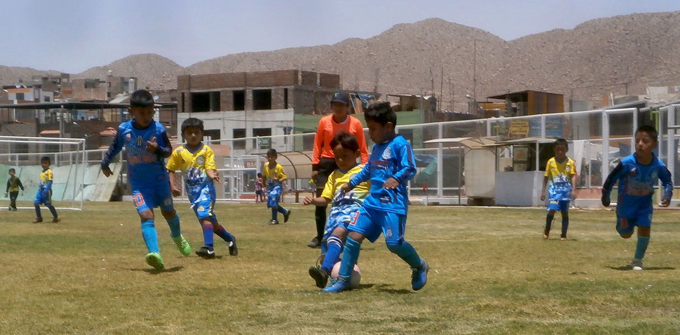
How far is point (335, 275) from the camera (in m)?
7.56
